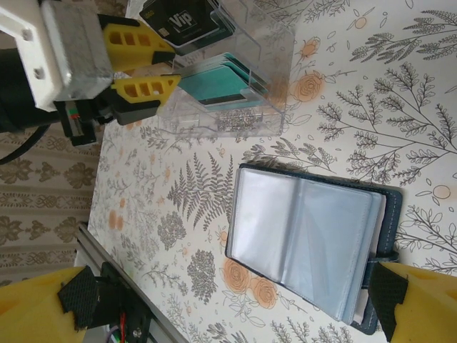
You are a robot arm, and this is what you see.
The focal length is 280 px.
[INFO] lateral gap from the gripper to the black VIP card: Left by 3.6 centimetres
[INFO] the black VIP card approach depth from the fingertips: 20.9 centimetres
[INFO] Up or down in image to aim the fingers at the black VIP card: Up
